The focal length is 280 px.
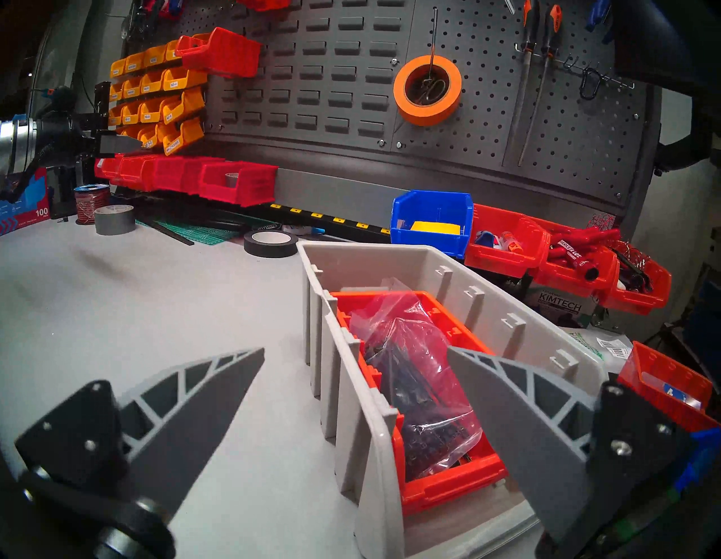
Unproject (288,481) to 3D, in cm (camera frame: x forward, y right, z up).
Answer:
(17.4, -4.6, -14.1)

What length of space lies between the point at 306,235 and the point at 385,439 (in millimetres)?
635

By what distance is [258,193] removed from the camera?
563 mm

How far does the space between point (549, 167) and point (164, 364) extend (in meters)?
0.640

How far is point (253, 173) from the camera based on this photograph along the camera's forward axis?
52.8 cm

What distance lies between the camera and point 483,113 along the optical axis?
17.83 inches

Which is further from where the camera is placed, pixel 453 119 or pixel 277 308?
pixel 453 119

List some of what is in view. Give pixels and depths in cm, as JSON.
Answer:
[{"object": "orange bin", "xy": [448, 488], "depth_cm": 13.8}, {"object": "beige-grey ribbed bin", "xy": [492, 311], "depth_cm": 21.0}]

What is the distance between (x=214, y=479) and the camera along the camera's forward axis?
0.163 meters

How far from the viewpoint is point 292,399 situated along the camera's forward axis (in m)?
0.241

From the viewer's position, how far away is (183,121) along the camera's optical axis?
25.43 inches

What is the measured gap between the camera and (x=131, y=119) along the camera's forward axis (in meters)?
0.636

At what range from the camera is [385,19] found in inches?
17.34

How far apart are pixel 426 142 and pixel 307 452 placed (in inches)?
20.71

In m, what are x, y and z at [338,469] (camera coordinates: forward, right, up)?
(0.170, -0.011, -0.127)

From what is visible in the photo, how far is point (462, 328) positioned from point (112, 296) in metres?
0.436

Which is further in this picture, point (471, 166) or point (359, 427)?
point (471, 166)

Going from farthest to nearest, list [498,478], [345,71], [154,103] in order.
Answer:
[154,103]
[345,71]
[498,478]
